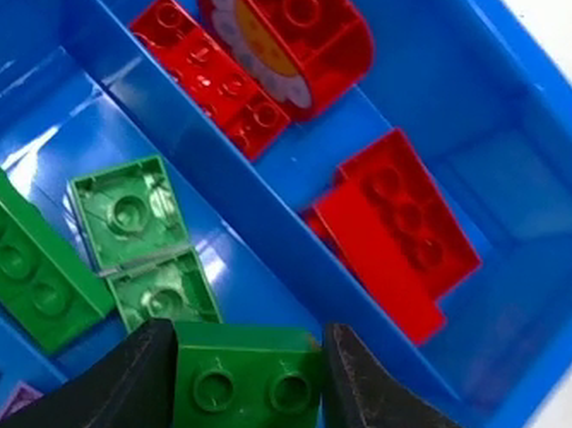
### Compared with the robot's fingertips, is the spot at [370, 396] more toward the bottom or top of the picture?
bottom

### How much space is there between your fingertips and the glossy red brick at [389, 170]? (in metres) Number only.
0.13

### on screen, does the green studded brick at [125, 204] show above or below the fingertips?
above

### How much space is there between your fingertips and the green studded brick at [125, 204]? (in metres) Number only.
0.10

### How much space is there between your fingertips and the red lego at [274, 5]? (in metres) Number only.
0.13

